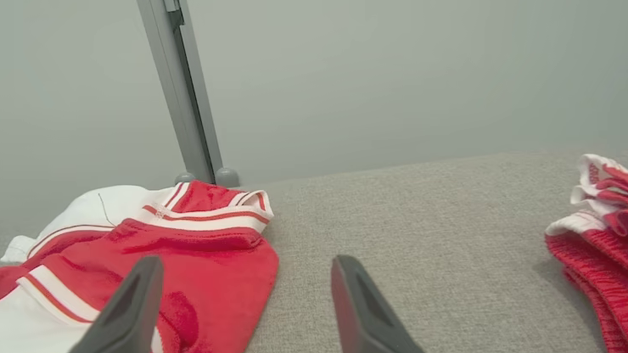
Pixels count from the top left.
(1) Ranking the garment near (207,273) and the metal post near (173,34) by distance from the camera, which comes out farther?
A: the metal post
B: the garment
Solution: A
(2) What's the distance to the point at (500,198) from the camera position?
A: 124 millimeters
B: 202 millimeters
C: 330 millimeters
Solution: C
(3) Are the camera and the point at (418,105) separated by more than 300 millimeters?
A: No
B: Yes
Solution: B
(4) Can you tell if the point at (524,67) is closer to the camera than the point at (173,260)?
A: No
B: Yes
Solution: A
(5) Guess how far the point at (608,89) is from the lens.
A: 1661 millimeters
B: 1081 millimeters
C: 703 millimeters
Solution: C
(6) At what distance from the camera does the point at (246,109) appear?
A: 665 millimeters
B: 350 millimeters
C: 1265 millimeters
Solution: A
(7) Please tell me the depth of the point at (598,105) as seen from the camera.
A: 476 millimeters
B: 715 millimeters
C: 316 millimeters
D: 1074 millimeters
Solution: B
